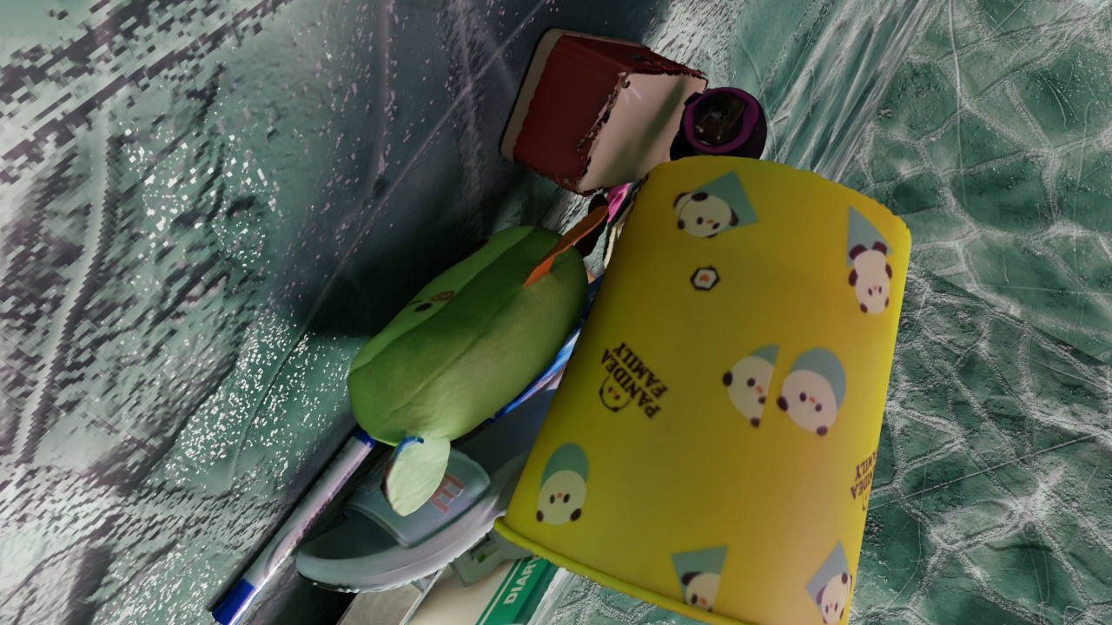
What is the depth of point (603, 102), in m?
0.495
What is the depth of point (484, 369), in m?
0.444
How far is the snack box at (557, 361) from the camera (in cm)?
66.7
